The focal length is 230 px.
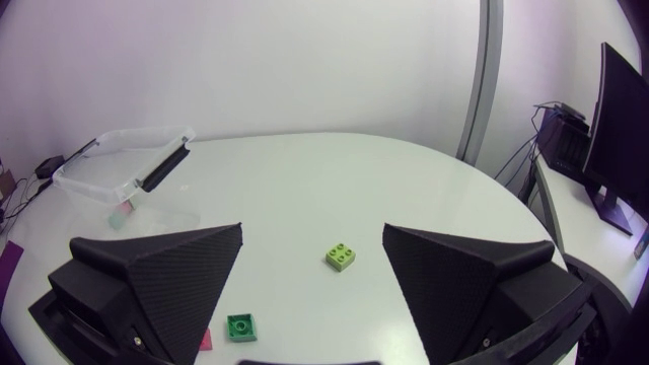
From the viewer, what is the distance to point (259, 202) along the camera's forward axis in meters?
0.448

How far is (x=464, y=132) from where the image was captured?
571 millimetres

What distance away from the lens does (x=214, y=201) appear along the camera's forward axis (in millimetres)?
446

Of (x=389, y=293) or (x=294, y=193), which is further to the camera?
(x=294, y=193)

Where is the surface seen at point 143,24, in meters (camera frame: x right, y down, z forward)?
(-0.533, -0.453, 0.454)

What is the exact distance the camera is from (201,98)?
2.101ft

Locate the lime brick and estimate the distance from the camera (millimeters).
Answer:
[341,257], 313 millimeters

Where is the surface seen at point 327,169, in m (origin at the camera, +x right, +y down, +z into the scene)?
(0.028, -0.002, 0.548)

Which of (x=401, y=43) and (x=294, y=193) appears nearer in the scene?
(x=294, y=193)

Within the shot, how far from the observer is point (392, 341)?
0.702 ft

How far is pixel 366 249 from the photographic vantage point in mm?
345

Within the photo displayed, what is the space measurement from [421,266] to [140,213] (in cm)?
54.1

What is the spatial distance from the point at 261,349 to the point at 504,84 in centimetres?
112.0

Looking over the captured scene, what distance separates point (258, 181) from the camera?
506 millimetres

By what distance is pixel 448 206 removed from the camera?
1.386 ft

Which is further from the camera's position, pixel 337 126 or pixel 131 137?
pixel 337 126

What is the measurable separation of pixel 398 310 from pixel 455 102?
786 mm

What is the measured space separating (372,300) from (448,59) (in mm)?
783

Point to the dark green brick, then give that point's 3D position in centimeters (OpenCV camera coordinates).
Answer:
(241, 324), at (-8.9, 18.7, 22.4)
